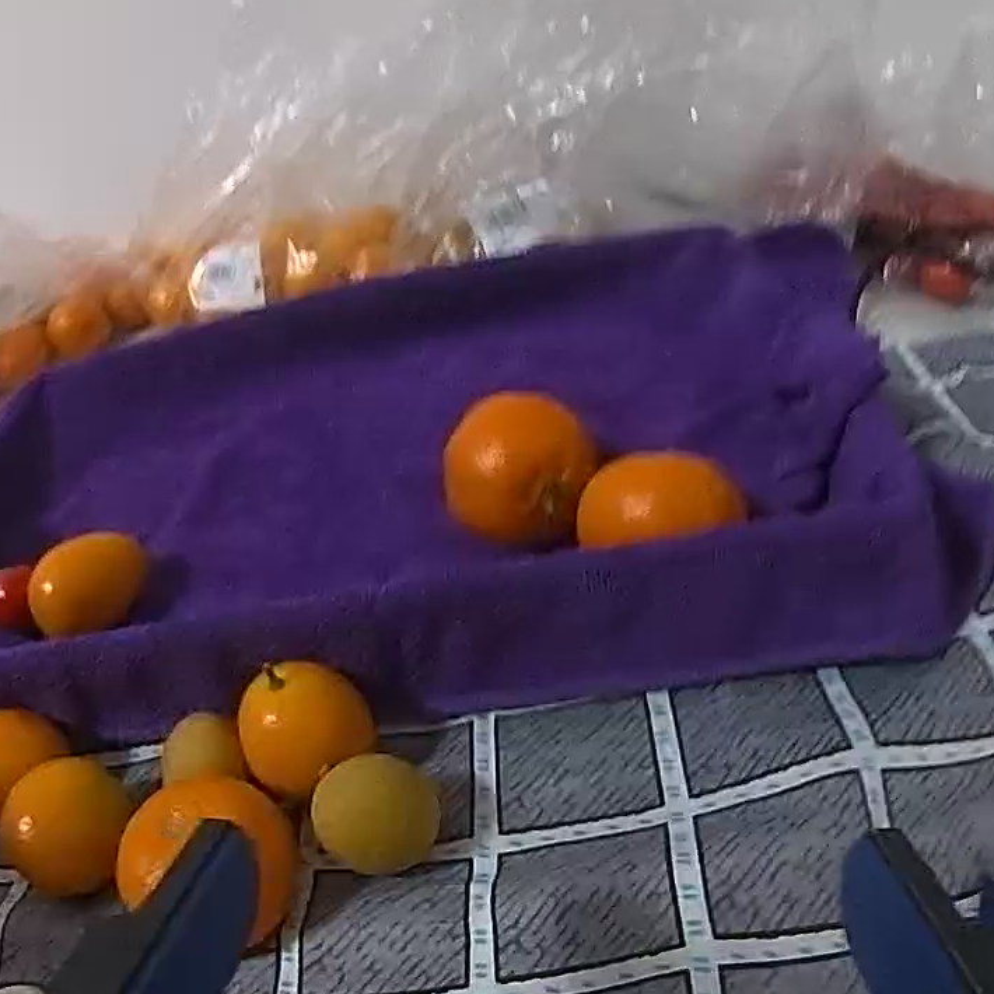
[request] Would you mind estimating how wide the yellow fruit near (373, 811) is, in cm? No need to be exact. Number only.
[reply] 3
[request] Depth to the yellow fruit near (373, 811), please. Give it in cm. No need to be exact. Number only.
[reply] 17
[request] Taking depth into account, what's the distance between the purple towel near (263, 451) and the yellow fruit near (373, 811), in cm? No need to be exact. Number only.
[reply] 19
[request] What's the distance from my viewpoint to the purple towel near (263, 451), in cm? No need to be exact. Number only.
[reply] 31
